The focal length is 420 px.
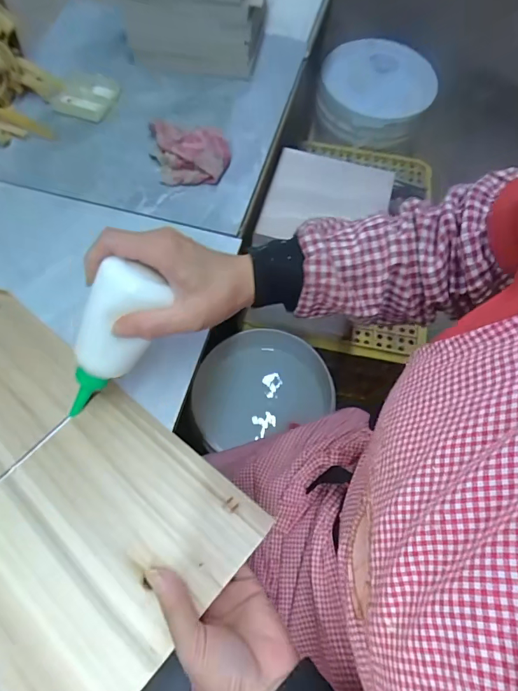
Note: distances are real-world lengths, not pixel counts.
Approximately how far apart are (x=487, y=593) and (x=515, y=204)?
24.6cm

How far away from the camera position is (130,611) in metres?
0.329

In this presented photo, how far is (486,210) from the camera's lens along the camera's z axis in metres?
0.332

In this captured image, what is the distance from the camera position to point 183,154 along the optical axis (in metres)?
0.515

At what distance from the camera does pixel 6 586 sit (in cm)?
33.6

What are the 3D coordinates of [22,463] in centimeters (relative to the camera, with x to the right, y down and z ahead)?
(-20.7, 10.3, 36.9)

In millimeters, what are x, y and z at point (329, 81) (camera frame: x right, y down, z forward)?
(174, -651, 1040)

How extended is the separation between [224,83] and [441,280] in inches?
18.17

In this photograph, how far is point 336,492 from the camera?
41.7cm

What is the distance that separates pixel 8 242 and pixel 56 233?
55 mm

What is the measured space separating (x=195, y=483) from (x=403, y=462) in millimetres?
207

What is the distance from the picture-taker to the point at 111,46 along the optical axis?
0.638 meters

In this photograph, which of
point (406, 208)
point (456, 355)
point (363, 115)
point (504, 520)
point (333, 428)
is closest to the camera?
point (504, 520)

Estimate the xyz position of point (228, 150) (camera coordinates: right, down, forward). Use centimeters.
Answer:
(-3.9, -24.9, 53.7)

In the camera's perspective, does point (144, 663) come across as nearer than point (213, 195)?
Yes

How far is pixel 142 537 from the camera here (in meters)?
0.352

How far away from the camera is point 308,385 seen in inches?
31.81

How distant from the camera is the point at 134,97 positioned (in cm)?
60.3

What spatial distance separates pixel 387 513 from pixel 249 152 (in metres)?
0.487

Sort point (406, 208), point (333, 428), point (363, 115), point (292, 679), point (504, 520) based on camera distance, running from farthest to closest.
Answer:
1. point (363, 115)
2. point (333, 428)
3. point (406, 208)
4. point (292, 679)
5. point (504, 520)

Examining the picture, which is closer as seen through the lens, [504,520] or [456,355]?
[504,520]

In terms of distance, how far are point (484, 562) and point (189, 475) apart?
0.861 ft

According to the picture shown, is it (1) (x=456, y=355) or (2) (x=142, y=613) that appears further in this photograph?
(2) (x=142, y=613)
